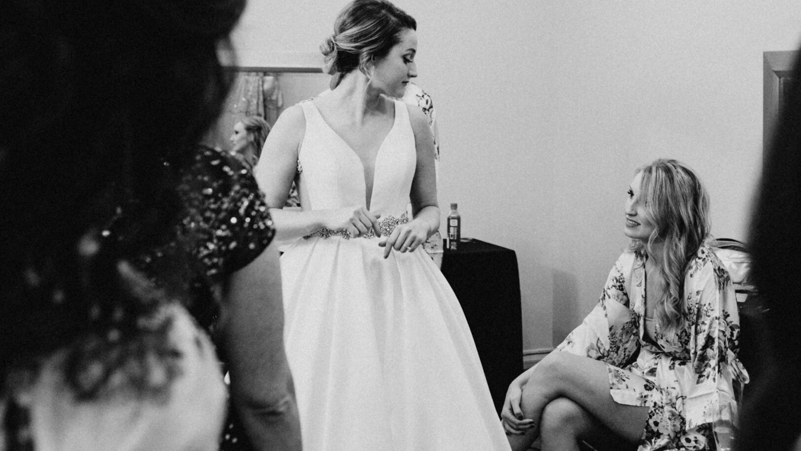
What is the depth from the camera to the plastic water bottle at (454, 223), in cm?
453.9
